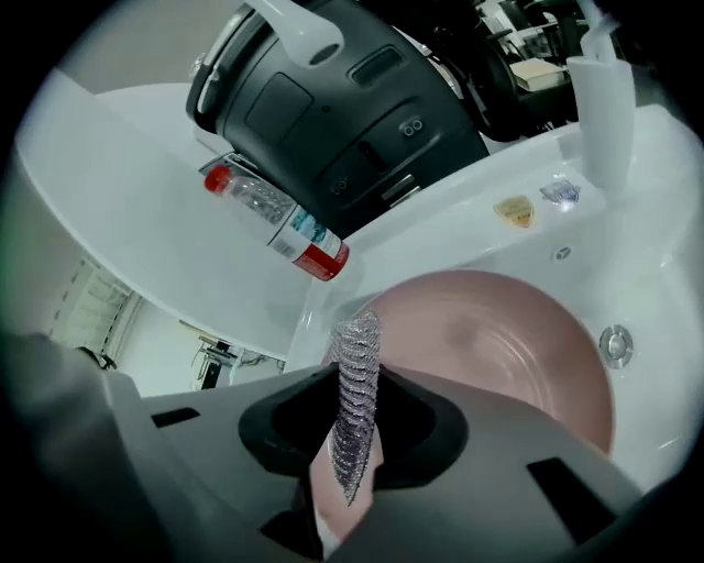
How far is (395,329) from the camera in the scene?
172 mm

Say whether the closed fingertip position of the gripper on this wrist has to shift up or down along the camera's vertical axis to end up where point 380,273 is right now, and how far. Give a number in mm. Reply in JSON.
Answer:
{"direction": "up", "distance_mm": 64}

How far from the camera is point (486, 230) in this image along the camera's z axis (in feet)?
0.445

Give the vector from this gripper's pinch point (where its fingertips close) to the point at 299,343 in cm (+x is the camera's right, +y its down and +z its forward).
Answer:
(-8.0, 4.5, 14.0)

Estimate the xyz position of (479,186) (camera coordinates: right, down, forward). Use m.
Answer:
(0.143, -0.110, 0.149)

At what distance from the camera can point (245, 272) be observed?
0.265 meters

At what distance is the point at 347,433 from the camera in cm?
8.1

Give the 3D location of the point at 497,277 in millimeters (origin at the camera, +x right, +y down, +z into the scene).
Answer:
(112, -3, 106)

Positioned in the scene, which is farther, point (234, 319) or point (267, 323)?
point (267, 323)

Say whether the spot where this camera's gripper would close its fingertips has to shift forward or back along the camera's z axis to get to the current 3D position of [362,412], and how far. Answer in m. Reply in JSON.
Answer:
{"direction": "back", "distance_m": 0.022}

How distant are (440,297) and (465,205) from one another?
0.112 m

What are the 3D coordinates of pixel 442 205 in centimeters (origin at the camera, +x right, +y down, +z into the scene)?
(10.8, -9.4, 17.8)

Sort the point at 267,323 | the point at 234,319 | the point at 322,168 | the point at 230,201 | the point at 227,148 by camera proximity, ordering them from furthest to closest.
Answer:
the point at 227,148
the point at 322,168
the point at 267,323
the point at 234,319
the point at 230,201

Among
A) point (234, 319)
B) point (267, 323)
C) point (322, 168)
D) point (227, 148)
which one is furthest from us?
point (227, 148)

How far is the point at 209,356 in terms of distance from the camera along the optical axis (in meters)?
0.520

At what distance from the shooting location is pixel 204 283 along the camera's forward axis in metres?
0.209

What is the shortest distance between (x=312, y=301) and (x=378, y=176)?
13.94 inches

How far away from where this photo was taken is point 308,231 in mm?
183

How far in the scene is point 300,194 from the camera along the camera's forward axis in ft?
1.471

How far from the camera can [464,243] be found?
0.486ft

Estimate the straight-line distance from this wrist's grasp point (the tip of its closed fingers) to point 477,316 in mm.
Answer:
112

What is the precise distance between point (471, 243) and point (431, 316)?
8.3 centimetres

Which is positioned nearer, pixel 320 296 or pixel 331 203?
pixel 320 296

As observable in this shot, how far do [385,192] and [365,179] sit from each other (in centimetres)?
6.5

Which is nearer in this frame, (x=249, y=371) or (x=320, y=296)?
(x=320, y=296)

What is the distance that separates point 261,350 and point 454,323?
28.9 cm

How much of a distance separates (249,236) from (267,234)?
0.159 meters
